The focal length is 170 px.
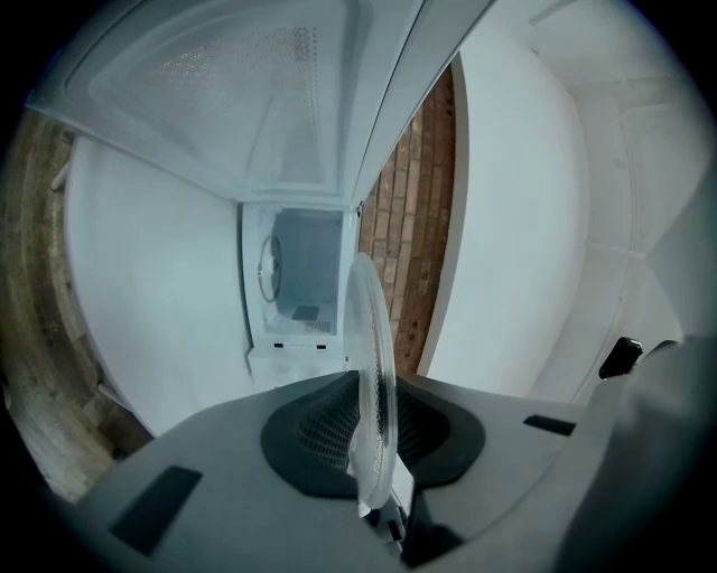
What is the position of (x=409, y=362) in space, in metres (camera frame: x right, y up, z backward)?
(0.263, -0.431, -0.882)

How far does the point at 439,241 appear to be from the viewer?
28.50 inches

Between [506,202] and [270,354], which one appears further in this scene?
[506,202]

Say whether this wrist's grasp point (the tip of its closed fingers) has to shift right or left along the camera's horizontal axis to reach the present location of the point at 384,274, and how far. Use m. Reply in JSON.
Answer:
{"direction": "right", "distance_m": 0.088}

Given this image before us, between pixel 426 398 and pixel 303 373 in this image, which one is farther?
pixel 303 373

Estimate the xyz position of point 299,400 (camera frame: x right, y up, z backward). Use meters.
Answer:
(-0.029, -0.053, -0.067)

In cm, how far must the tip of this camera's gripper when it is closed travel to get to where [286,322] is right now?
37.0

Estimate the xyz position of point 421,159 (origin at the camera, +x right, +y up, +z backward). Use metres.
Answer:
(0.257, 0.546, -0.612)

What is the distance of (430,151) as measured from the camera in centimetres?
60.7

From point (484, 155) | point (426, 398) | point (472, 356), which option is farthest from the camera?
point (472, 356)

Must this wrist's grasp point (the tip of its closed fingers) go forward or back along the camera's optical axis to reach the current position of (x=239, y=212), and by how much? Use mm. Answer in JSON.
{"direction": "forward", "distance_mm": 198}

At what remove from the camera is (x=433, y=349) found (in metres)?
0.708

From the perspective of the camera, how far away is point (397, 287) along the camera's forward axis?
0.745 meters

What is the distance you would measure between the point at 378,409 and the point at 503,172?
97.0cm

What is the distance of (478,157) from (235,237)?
34.99 inches

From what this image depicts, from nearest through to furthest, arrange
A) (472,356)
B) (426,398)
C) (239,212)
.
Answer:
1. (426,398)
2. (239,212)
3. (472,356)

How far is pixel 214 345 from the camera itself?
26.4 centimetres

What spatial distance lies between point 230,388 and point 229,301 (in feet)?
0.676

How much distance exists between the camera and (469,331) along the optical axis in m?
0.723

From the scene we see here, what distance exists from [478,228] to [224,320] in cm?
87.5

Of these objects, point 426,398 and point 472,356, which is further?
point 472,356

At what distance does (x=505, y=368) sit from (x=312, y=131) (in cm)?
148.2

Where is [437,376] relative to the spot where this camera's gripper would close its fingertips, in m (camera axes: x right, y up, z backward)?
(0.377, -0.417, -0.657)

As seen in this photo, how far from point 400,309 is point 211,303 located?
704mm

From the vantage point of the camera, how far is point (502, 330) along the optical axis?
776mm

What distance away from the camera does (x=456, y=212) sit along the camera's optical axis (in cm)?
61.0

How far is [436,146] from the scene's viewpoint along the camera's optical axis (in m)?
0.602
